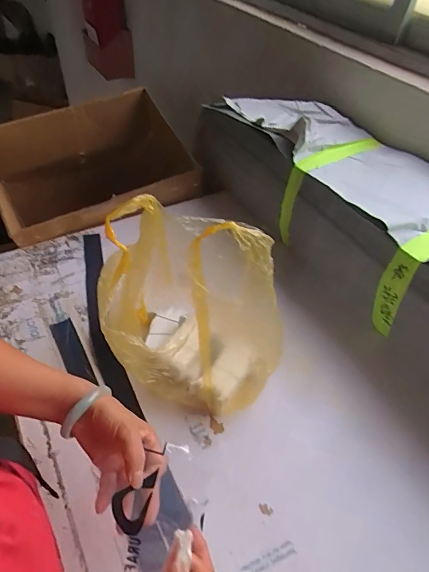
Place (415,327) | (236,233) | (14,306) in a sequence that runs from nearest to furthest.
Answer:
(236,233) → (415,327) → (14,306)

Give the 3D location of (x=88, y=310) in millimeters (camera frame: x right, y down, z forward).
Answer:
(-243, 46, 709)

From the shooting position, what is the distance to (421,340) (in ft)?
1.957

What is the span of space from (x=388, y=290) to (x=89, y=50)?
1.805m

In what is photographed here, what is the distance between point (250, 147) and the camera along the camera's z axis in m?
0.832

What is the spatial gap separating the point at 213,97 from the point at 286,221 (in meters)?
0.374

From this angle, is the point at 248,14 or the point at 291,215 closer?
the point at 291,215

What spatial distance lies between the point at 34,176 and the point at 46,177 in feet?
0.110

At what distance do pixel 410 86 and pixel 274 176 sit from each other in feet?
1.088

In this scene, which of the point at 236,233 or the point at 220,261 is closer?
the point at 236,233

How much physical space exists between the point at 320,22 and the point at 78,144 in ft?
2.356

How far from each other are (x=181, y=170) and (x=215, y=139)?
0.365ft

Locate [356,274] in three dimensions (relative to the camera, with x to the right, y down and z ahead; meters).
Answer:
(0.263, -0.021, 0.683)

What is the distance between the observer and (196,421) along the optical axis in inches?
22.96

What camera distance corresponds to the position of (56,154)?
3.521 feet

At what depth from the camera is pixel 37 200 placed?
1.092m

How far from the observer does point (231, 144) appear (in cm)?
87.3

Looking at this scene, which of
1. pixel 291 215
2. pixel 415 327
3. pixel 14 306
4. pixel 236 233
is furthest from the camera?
pixel 291 215

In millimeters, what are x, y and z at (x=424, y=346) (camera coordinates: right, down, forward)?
(340, 98, 596)

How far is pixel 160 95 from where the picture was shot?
4.955 ft

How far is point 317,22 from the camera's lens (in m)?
0.941

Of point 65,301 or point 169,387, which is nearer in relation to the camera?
point 169,387

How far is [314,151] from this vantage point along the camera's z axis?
770mm
